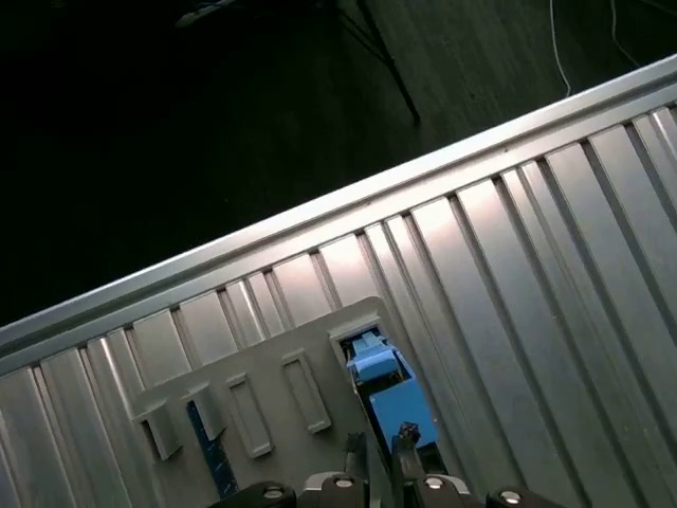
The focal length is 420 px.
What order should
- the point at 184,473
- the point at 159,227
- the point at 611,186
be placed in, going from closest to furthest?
the point at 184,473
the point at 611,186
the point at 159,227

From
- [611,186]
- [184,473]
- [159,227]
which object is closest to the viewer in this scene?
[184,473]

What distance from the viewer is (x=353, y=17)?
1.09 m

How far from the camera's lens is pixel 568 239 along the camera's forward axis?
33.0cm

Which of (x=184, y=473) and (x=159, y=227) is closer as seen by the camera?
(x=184, y=473)

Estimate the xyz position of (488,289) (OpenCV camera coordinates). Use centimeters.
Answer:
(11.8, 2.4, 32.8)

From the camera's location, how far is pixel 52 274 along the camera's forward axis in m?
1.07

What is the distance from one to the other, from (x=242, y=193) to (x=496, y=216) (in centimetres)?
83.5

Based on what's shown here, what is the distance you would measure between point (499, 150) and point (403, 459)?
284mm

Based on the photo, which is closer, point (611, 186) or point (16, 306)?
point (611, 186)

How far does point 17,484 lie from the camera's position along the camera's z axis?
0.31 meters

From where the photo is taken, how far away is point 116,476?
0.31m

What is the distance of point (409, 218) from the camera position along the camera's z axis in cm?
33.5

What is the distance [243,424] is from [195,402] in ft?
0.13

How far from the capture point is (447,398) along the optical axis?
32.2 cm

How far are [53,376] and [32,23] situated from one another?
0.81m

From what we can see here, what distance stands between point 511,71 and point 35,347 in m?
1.16

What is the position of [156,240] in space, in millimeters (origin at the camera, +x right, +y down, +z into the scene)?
(-466, -45, 1065)

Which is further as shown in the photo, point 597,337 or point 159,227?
point 159,227

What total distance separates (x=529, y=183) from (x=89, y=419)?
1.275 feet

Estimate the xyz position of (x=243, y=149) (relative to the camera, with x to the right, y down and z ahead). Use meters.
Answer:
(-0.244, -0.280, 1.077)

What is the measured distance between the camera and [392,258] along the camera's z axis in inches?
12.92

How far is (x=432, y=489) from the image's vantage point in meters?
0.10
